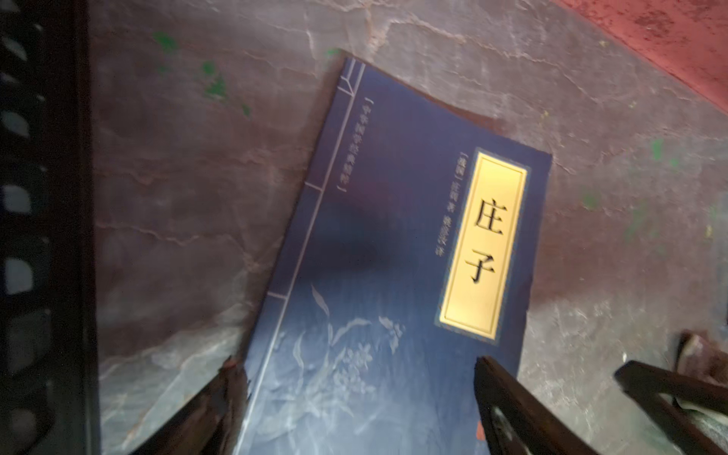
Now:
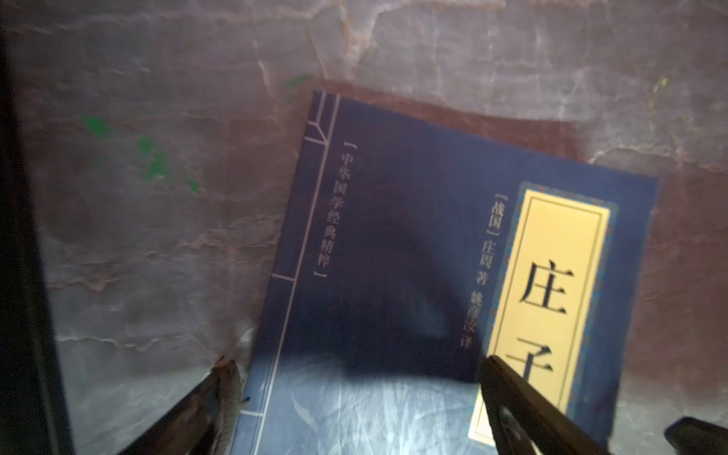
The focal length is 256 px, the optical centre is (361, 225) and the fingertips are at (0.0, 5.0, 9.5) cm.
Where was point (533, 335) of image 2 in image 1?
[482, 248]
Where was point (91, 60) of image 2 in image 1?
out of view
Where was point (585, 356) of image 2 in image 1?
[513, 262]
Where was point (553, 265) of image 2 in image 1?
[494, 202]
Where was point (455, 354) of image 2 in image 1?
[432, 260]
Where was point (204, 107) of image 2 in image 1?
[262, 52]
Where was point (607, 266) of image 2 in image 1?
[526, 205]
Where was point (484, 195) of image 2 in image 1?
[454, 152]
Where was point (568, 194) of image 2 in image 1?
[503, 158]
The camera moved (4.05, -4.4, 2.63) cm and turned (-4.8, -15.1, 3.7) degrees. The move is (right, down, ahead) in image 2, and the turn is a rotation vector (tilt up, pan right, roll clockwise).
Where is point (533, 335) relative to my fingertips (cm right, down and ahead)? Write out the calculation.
In image 1: (482, 248)
Lens distortion: small
Corrected for the turn = (482, 248) rotated by (4.8, 15.1, -3.7) degrees = (579, 217)
Parallax in y = 217 - 335 = -118 px
Pixels from centre = 217 - 225 = -8 px
Depth = (focal length × move down - pixels from centre × move ahead) / parallax = (256 × (-4.4) - (-8) × 2.63) / (-118) = (-1126.4 - (-21.04)) / (-118) = -1105.36 / (-118) = 9.4 cm
Right of the camera ≈ 6.3 cm
Down from the camera ≈ 3.8 cm
From the fingertips = (right, down, depth) - fingertips = (6.3, 3.8, 9.4) - (0.0, 5.0, 9.5) = (6.3, -1.2, -0.1) cm
If I closed now, would that point be between the fingertips? no
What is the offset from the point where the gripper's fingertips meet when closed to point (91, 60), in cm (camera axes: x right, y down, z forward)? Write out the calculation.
In image 1: out of view, so can't triangulate
Depth by eye ≈ 9.4 cm
Right of the camera ≈ -9.9 cm
Down from the camera ≈ -5.7 cm
From the fingertips = (right, down, depth) - fingertips = (-9.9, -5.7, 9.4) - (0.0, 5.0, 9.5) = (-9.9, -10.7, -0.1) cm
If I closed now, would that point be between the fingertips? no
